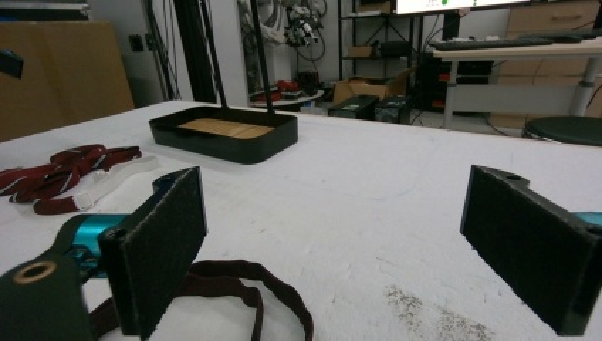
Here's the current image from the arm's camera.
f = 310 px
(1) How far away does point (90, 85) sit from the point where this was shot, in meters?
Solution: 1.737 m.
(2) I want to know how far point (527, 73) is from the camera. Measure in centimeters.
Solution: 198.4 cm.
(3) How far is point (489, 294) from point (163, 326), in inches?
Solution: 6.8 in.
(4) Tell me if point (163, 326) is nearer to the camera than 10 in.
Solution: Yes.
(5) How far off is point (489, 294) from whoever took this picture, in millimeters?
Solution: 163 mm.
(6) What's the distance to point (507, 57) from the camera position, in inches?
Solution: 46.8 in.
